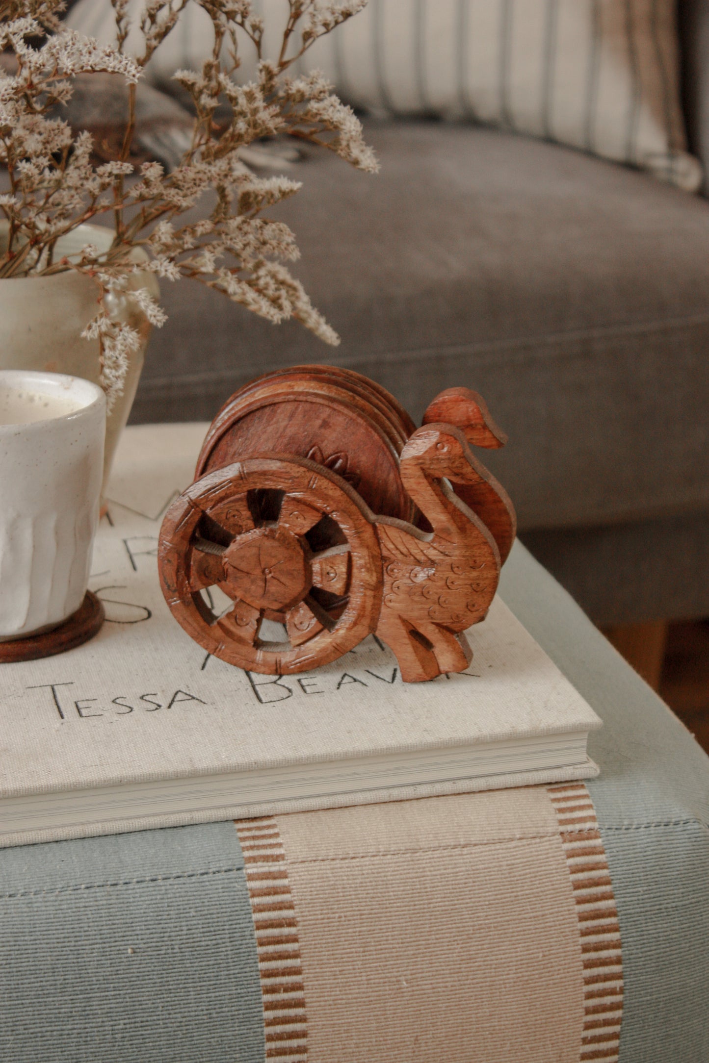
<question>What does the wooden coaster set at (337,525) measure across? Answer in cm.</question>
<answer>12.9 centimeters</answer>
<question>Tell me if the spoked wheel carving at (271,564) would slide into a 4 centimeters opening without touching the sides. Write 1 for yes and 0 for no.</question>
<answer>0</answer>
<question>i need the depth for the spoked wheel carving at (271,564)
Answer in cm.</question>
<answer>57.6 centimeters</answer>
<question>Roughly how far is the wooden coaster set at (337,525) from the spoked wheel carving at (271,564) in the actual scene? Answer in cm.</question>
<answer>3.1 centimeters</answer>
